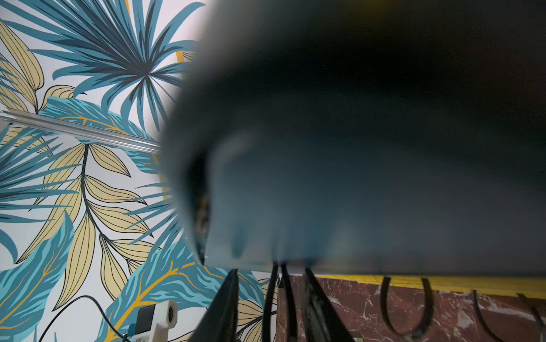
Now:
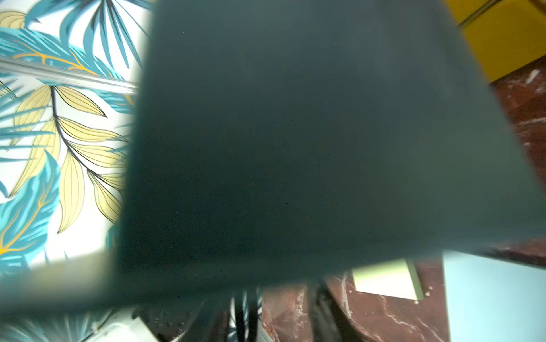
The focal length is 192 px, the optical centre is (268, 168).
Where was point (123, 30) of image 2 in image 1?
[157, 102]
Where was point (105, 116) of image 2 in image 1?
[129, 176]
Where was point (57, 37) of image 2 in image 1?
[99, 105]
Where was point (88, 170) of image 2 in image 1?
[100, 234]
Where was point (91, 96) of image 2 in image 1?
[120, 155]
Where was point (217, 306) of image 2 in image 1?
on the gripper
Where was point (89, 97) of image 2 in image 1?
[118, 156]
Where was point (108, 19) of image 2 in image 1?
[146, 94]
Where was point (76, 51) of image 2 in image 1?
[114, 117]
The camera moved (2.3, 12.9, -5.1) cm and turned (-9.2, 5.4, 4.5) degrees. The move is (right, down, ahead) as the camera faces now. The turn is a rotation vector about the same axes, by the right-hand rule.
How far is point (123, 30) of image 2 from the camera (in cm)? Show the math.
Same point in image 1: (157, 102)
Lens distortion: small, but non-square pixels can throw off triangulation
Estimated depth ≈ 54.1 cm
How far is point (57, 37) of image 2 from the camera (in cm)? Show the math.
Same point in image 1: (99, 105)
Lens distortion: small, but non-square pixels can throw off triangulation
Estimated depth ≈ 55.1 cm
